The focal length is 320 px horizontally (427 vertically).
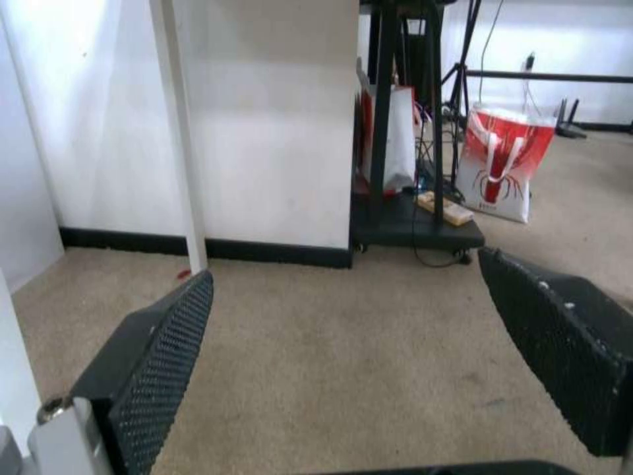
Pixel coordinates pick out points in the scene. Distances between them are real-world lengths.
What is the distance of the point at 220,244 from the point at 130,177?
0.966 feet

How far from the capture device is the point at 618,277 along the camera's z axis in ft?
3.281

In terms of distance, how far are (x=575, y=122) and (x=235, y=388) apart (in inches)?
132.97

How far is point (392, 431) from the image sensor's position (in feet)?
1.892

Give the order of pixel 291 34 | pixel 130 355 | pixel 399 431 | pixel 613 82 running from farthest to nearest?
pixel 613 82
pixel 291 34
pixel 399 431
pixel 130 355

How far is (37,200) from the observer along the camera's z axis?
2.900ft

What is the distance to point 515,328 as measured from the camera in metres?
0.100

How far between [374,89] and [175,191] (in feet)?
2.213

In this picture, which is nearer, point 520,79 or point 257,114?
point 257,114

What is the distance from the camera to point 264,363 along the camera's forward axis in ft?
2.252

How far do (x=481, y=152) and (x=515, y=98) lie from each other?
1.944 m

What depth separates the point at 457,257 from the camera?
1.042 metres

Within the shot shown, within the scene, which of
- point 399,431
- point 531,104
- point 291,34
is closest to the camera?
point 399,431

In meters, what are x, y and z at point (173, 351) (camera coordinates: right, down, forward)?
(-0.039, 0.022, 0.086)

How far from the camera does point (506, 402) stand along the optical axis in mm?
629

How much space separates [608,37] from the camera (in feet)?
8.363

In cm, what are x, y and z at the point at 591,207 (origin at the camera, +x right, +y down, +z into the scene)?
(122.4, -12.7, 143.8)

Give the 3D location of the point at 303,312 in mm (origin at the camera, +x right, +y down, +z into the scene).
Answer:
(-37, 129, 814)

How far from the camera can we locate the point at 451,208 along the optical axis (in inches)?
42.29

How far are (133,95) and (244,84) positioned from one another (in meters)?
0.305

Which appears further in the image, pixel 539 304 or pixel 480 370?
pixel 480 370

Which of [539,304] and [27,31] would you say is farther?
[27,31]

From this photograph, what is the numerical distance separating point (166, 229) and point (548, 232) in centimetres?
137.0
